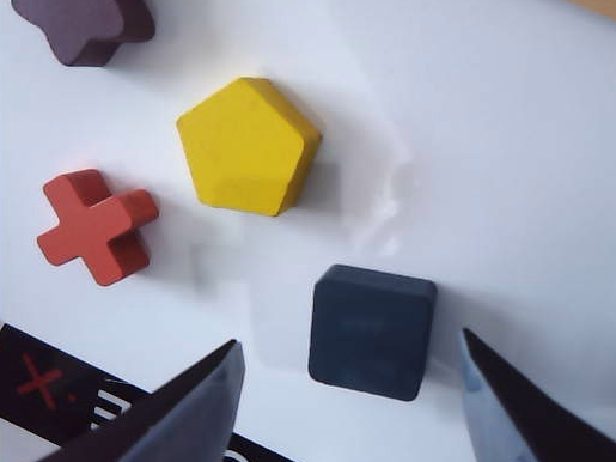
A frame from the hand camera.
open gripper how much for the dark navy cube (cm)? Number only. 3.1
